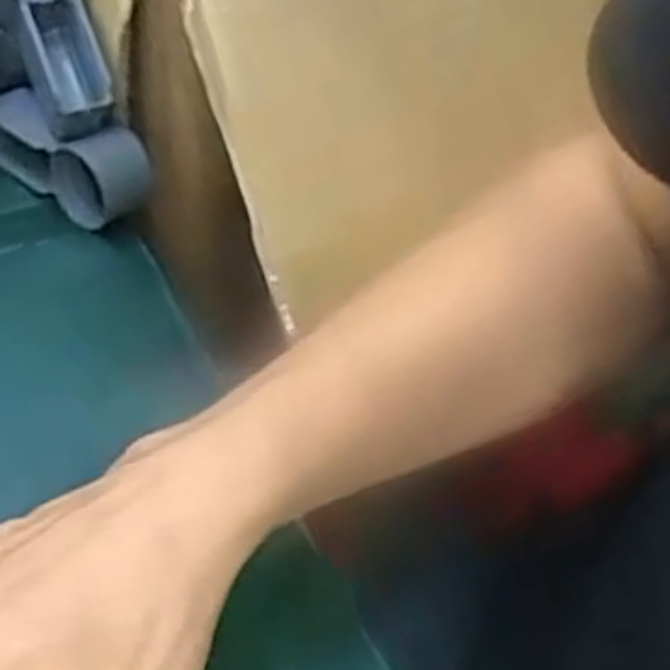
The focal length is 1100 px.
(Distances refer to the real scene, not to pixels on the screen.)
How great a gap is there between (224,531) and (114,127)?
0.831 feet

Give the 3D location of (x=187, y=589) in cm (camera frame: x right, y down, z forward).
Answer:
(-4.1, 7.0, 29.6)

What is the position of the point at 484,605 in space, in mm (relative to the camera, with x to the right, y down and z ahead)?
(68, 124, 506)

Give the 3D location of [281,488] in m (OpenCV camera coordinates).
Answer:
(-0.016, 0.045, 0.319)

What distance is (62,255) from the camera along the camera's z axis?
493 millimetres

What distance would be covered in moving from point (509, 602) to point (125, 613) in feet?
0.80

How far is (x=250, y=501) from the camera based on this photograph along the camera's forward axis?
1.024ft

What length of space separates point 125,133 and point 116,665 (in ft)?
0.93

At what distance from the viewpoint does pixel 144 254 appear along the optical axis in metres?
0.50

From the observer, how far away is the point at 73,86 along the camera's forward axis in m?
0.52

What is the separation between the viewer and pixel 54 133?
0.49 m

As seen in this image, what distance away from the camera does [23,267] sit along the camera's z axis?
492mm

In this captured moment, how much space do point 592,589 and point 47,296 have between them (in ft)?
0.84

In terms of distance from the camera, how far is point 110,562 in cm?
29.1

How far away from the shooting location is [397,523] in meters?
0.51

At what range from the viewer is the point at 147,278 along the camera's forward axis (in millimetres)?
491

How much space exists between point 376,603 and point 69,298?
0.645ft
